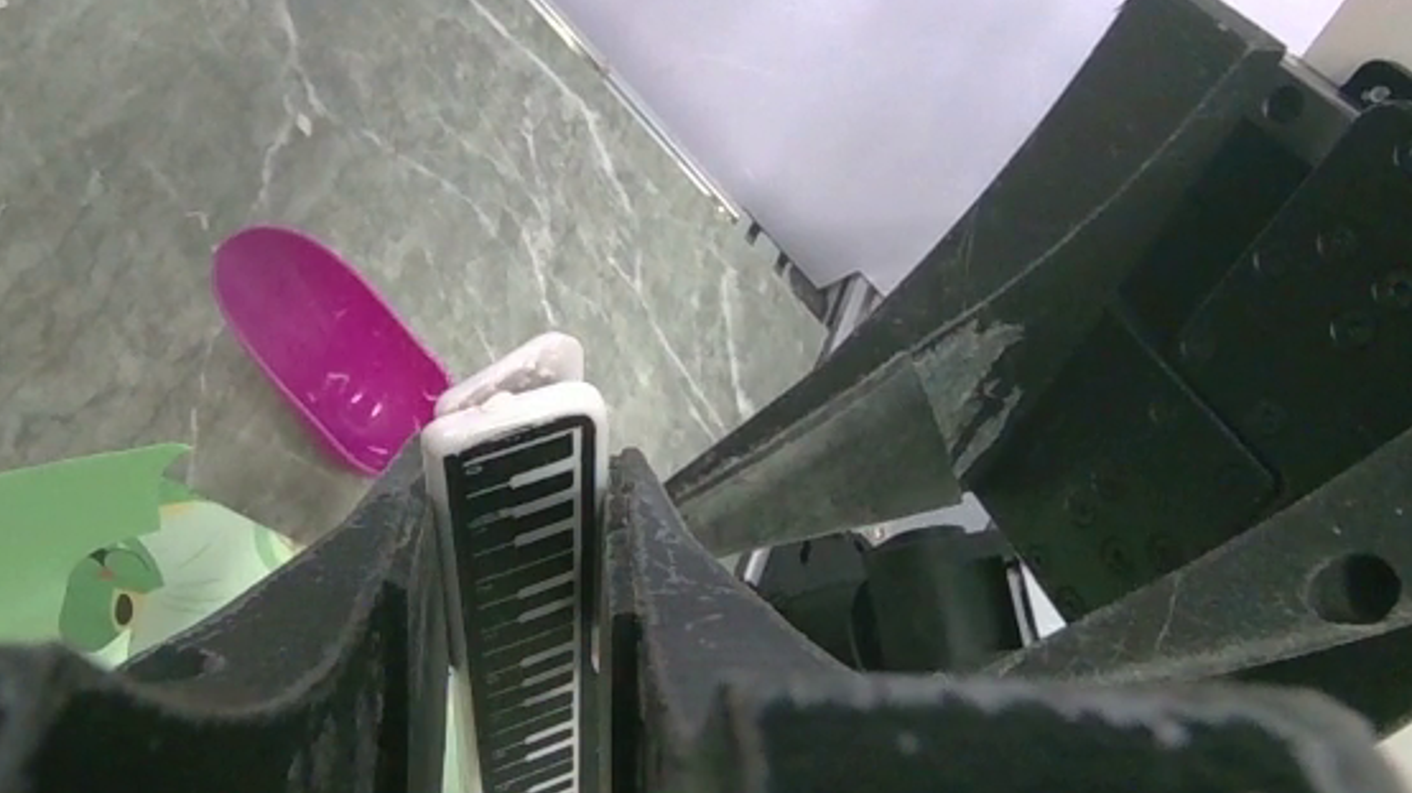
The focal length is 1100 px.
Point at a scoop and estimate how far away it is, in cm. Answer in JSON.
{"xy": [342, 358], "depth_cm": 44.4}
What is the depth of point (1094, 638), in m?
0.142
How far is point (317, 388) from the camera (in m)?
0.432
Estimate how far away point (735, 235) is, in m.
0.704
